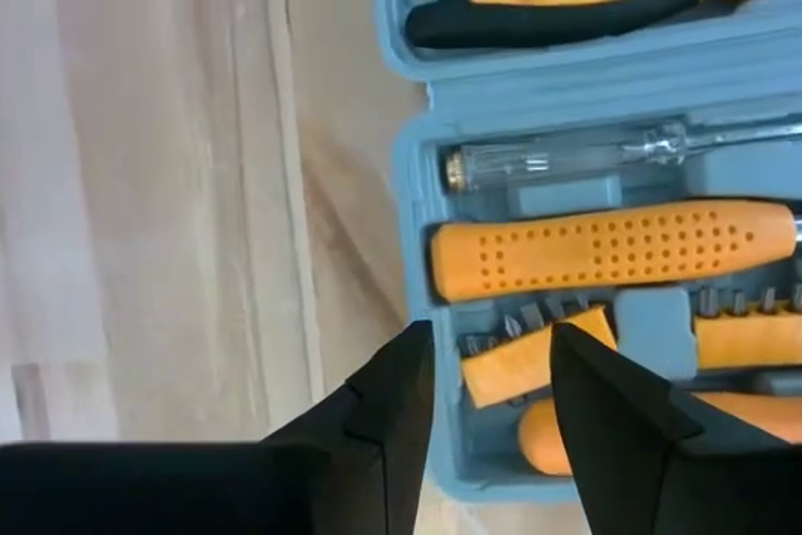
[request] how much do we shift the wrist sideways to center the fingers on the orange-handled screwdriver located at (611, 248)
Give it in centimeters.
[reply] Around 3.3 cm to the right.
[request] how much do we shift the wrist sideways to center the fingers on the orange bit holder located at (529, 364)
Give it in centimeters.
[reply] Around 1.0 cm to the right.
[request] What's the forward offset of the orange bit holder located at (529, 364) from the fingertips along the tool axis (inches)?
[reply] Roughly 1.3 in ahead of the tips.
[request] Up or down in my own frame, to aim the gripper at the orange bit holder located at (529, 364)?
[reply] The gripper should go down.
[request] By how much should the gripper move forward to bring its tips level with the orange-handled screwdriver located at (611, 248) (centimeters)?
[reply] Approx. 3.9 cm.
